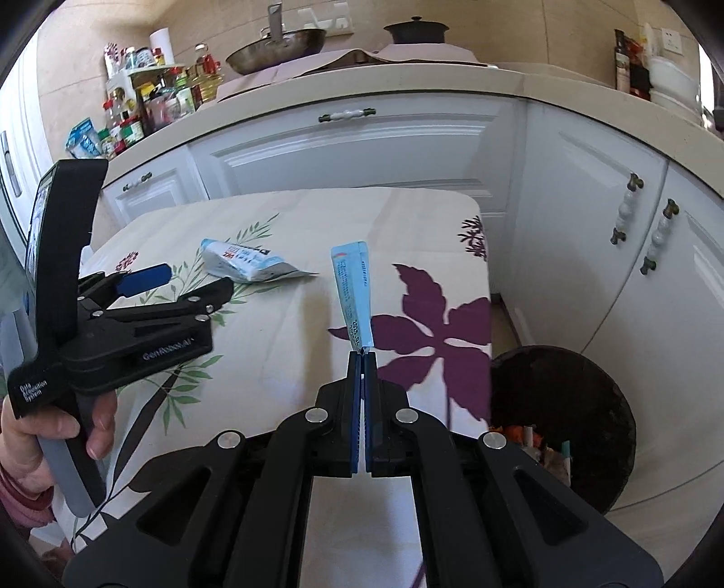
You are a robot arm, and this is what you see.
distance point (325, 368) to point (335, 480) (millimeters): 69
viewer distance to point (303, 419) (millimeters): 75
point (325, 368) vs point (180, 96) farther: point (180, 96)
